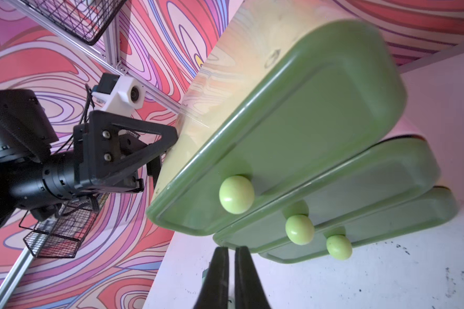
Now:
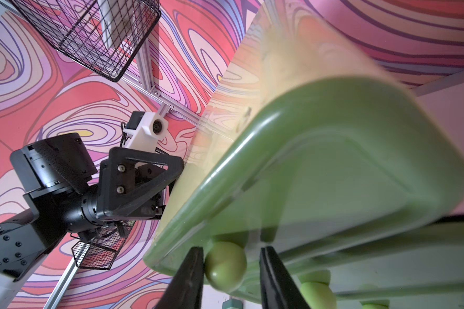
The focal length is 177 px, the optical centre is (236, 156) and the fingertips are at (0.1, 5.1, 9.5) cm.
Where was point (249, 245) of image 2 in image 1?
[254, 178]
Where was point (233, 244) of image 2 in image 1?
[243, 178]
